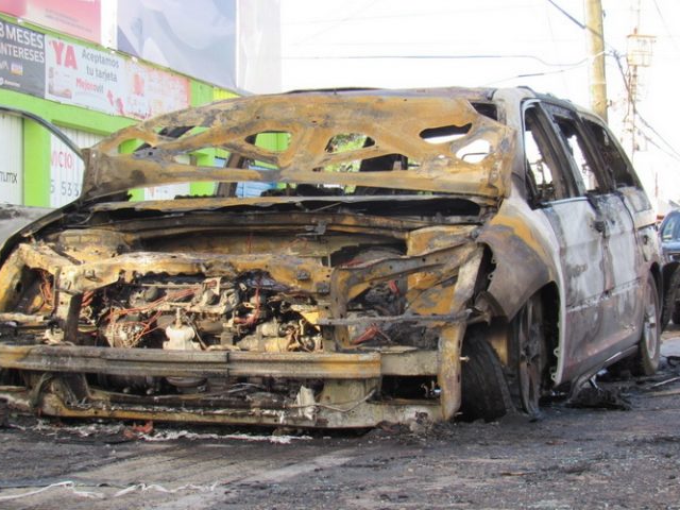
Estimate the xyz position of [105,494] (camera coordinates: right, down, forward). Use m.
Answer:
(-0.83, 0.85, 3.96)

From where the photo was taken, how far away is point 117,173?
6584mm

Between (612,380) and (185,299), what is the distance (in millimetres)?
4017

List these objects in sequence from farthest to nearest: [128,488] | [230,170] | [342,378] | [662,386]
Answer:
[662,386] → [230,170] → [342,378] → [128,488]

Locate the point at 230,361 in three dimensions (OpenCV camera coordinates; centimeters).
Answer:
(-49, 48, 496)

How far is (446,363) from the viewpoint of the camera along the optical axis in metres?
4.87

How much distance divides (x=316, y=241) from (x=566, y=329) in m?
1.40

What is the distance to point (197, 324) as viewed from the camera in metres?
5.33

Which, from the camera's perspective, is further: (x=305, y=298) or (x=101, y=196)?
(x=101, y=196)

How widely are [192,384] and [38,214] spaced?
6.73 feet

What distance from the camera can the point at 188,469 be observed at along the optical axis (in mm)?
4481

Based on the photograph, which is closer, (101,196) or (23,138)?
(101,196)

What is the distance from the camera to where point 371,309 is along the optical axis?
207 inches

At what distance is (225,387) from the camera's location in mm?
5227

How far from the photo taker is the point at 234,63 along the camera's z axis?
22.9 metres

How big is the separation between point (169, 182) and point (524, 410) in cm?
235

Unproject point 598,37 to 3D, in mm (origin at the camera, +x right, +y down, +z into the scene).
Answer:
(4380, -3678, 18795)

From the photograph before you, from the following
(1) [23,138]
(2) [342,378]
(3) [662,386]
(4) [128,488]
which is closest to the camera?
(4) [128,488]

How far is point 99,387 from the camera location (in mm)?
5529

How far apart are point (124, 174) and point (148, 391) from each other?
1.64 metres

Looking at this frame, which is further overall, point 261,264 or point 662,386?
point 662,386

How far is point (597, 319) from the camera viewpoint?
258 inches

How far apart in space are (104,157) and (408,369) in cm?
269
